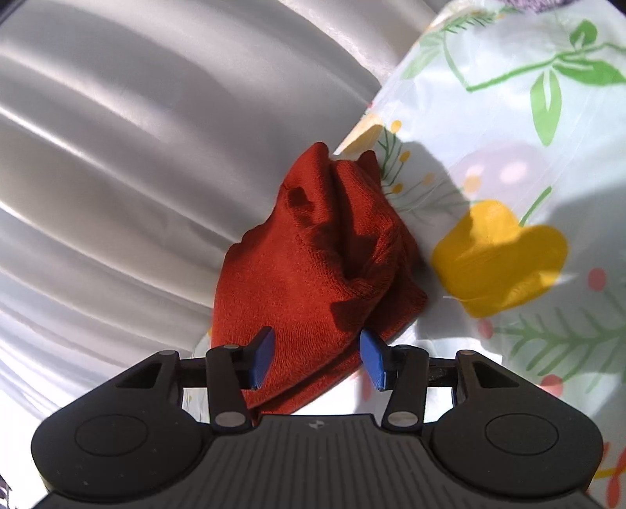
**Question:** How long would a straight line from the white curtain seen at (137, 156) to the surface at (209, 89) be, in centimeters? Format: JSON
**Answer:** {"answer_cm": 15.7}

**Question:** Is it the surface at (523, 113) or the white curtain seen at (137, 156) that's closer to the camera? Format: JSON
**Answer:** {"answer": "surface at (523, 113)"}

**Question:** how much behind the surface at (436, 231) is the surface at (209, 89)
[centimeters] Format: JSON
**Answer:** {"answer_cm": 15.7}

**Question:** I want to know how far the surface at (467, 371) is from the surface at (523, 113). [centimeters] Format: JSON
**Answer:** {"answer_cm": 18.0}

**Question:** What's the range from the camera to the surface at (467, 371), in centimeters? Format: JSON
**Answer:** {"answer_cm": 7.5}

**Question:** Can you tell me whether the surface at (529, 179) or the surface at (406, 224) is closer to the camera? Format: JSON
**Answer:** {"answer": "surface at (529, 179)"}

**Question:** Depth to the surface at (531, 345), please. [centimeters] Format: JSON
**Answer:** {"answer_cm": 10.3}

